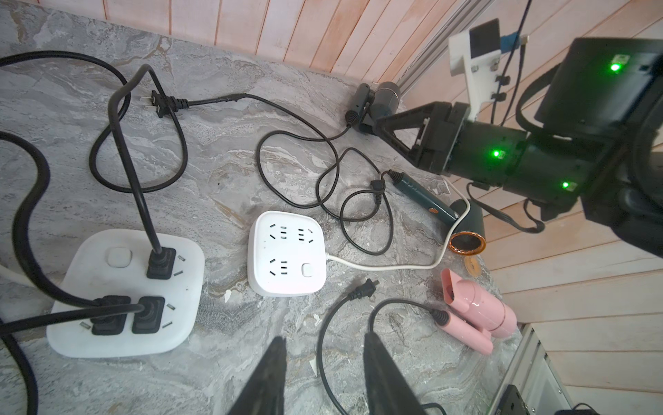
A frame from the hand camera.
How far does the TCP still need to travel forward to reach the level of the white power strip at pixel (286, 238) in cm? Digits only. 18.3
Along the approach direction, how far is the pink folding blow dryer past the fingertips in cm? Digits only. 23.2
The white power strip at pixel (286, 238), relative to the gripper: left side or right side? left
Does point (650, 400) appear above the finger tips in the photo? no
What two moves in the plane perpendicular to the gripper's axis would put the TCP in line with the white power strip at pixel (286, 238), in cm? 4.8 to the left and 7.1 down
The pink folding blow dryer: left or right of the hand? right
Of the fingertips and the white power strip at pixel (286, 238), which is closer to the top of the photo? the white power strip at pixel (286, 238)
